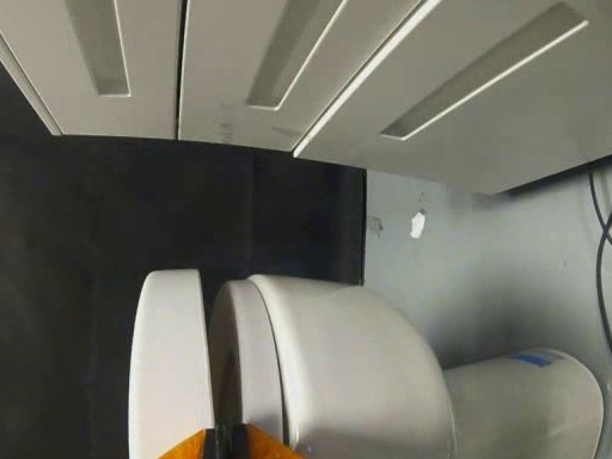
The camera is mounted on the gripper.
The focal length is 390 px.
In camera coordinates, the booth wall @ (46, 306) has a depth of 71.2 centimeters.
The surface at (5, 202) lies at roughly 73.3 centimeters from the camera.
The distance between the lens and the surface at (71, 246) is 76.4 centimeters.
